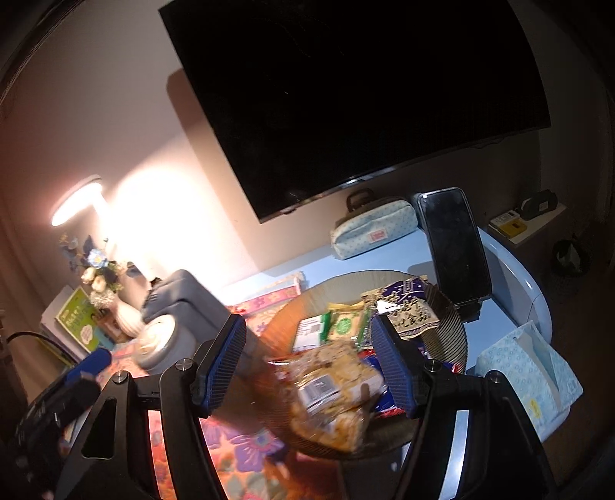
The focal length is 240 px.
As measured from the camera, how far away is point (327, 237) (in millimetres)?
593

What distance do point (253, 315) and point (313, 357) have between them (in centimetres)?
28.4

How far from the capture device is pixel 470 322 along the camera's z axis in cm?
26.6

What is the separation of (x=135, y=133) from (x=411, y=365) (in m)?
0.649

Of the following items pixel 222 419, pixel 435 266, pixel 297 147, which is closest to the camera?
pixel 222 419

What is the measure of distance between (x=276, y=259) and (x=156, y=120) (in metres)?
0.473

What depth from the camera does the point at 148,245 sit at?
554 mm

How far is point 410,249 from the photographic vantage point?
1.497 ft

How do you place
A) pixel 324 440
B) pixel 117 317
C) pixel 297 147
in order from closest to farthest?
pixel 324 440 → pixel 297 147 → pixel 117 317

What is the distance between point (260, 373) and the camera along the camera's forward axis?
10.81 inches

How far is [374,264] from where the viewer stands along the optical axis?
0.468m

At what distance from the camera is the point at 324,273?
1.680 ft

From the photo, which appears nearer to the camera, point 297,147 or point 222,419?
point 222,419

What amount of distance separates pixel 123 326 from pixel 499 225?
1255 mm

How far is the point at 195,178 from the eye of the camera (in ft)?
1.591

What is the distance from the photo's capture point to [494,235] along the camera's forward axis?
0.569 m

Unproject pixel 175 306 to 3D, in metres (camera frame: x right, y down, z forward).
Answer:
(-0.139, 0.053, 0.222)

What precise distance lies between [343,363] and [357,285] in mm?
173

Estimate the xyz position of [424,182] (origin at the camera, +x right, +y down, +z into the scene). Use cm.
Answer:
(30.2, -18.8, 52.1)

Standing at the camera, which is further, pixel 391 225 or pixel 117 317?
pixel 117 317

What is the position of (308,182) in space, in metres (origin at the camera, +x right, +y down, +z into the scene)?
(0.005, -0.136, 0.418)

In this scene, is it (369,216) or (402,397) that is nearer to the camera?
(402,397)
